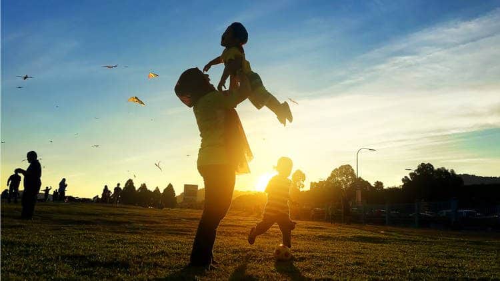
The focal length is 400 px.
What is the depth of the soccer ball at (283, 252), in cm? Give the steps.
Opposite edges: (273, 252), (291, 252)
Physical size: about 27.3 cm
Size in the image = 291 - 273 = 18 px
Depth = focal length * physical size / size in the image = 400 * 27.3 / 18 = 606.7 cm
